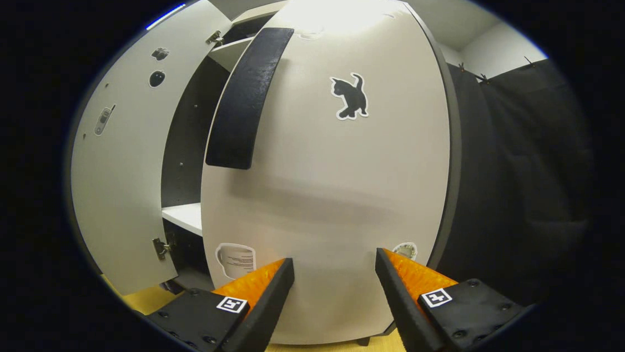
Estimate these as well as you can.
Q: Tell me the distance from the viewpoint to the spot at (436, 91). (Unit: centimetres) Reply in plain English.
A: Measured from the camera, the spot at (436, 91) is 15cm away.
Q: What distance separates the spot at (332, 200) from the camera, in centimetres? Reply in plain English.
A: Seen from the camera, the spot at (332, 200) lies at a depth of 15cm.
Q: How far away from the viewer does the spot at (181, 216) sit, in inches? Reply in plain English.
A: Relative to the camera, the spot at (181, 216) sits at a depth of 9in.
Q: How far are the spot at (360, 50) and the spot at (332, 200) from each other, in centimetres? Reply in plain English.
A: The estimated distance from the spot at (332, 200) to the spot at (360, 50) is 19cm.
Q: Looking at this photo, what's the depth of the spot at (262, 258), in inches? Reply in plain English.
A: The range from the camera to the spot at (262, 258) is 6in.
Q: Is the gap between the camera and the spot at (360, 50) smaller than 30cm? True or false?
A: True
